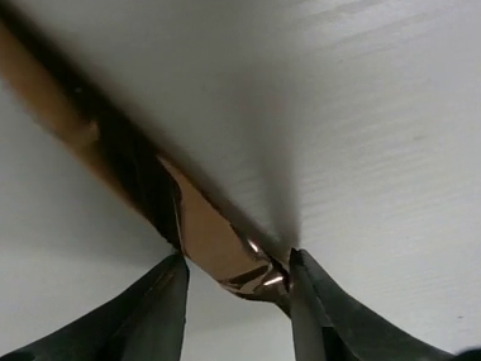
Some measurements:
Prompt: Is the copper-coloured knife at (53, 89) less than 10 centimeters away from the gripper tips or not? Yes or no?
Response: Yes.

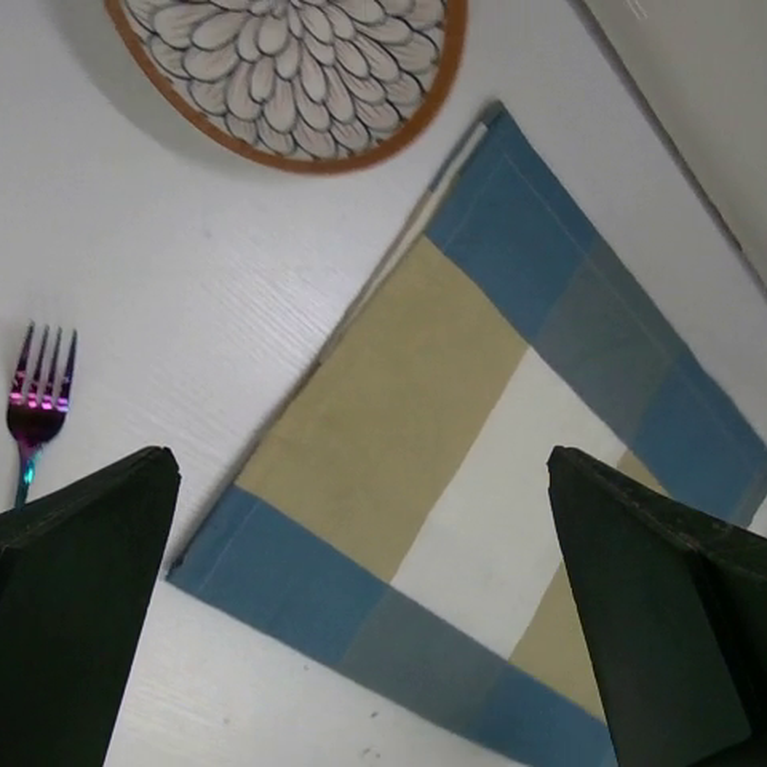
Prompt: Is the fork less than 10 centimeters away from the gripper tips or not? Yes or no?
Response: No.

